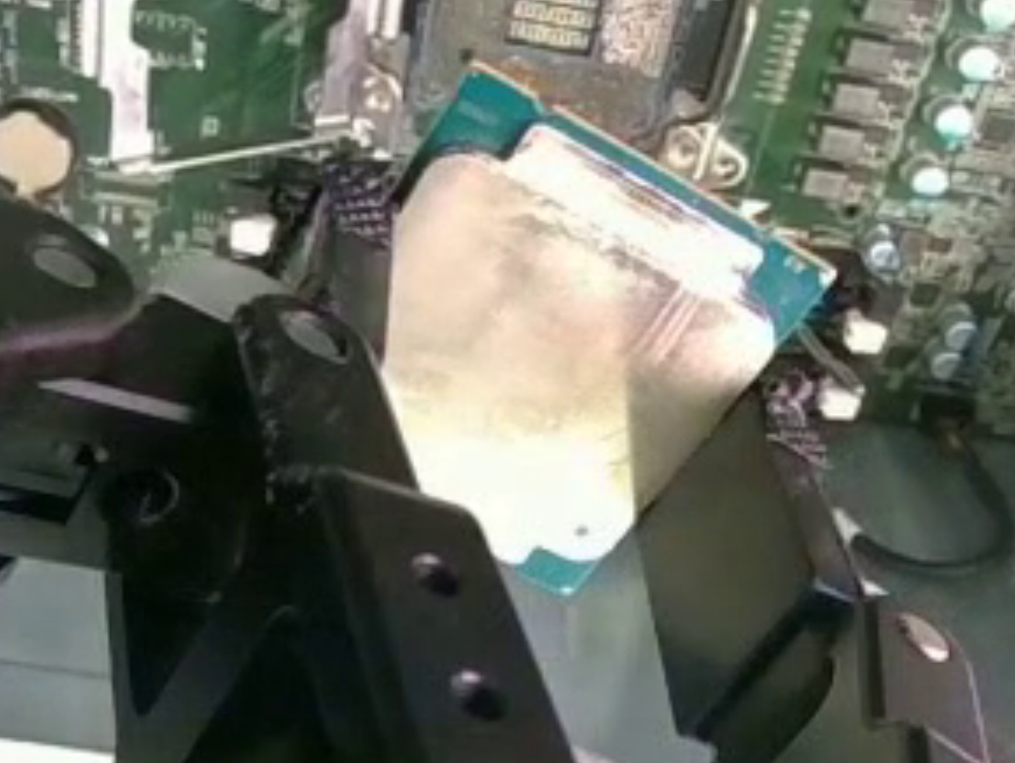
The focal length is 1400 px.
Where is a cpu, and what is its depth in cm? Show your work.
Pixel: (561, 348)
Edges: (392, 249), (704, 436)
Size in the image = sqrt((704 - 392)^2 + (436 - 249)^2) = 364 px
Physical size ≈ 3.8 cm
Depth = focal length * physical size / size in the image = 1400 * 3.8 / 364 = 14.6 cm
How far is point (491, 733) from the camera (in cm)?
7.7
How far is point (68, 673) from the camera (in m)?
0.242
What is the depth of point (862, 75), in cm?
30.7
